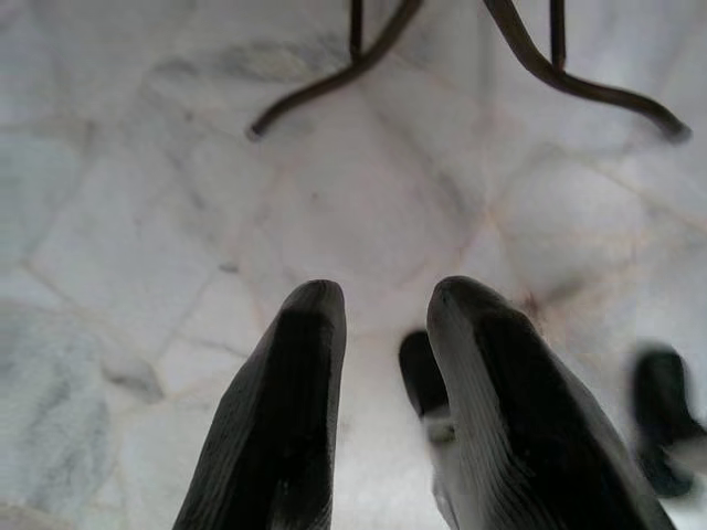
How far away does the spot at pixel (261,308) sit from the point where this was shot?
27.6 inches
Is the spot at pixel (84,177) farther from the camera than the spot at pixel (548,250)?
yes
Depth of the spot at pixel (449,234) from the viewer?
26.3 inches
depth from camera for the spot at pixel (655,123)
25.4 inches
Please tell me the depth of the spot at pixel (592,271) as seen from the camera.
24.9 inches
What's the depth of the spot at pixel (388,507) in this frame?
24.7 inches
